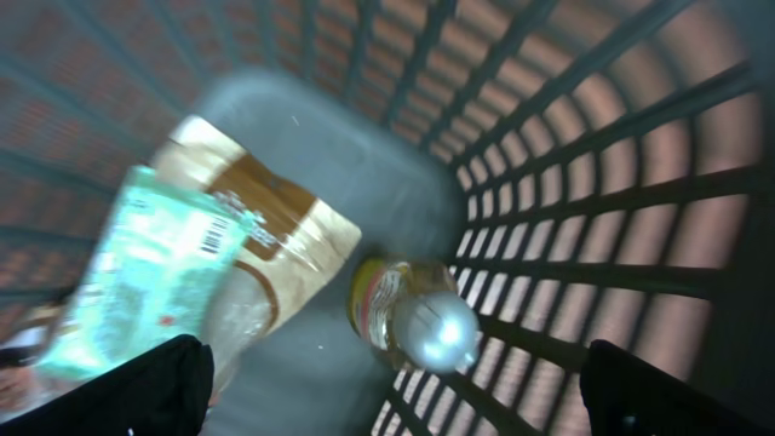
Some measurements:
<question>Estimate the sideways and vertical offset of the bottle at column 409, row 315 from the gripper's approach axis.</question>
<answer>right: 0.9 cm, down: 3.3 cm</answer>
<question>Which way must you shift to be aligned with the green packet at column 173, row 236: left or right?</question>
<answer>left</answer>
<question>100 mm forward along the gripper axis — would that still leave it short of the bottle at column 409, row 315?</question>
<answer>no</answer>
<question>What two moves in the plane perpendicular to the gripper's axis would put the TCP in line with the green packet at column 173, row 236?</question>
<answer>left: 13.6 cm, down: 4.7 cm</answer>
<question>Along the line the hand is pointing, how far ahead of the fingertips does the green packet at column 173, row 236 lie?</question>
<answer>14.6 cm</answer>
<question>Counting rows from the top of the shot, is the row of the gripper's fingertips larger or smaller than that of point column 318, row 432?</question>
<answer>smaller</answer>
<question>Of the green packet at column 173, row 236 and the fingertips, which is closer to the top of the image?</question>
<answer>the green packet at column 173, row 236</answer>
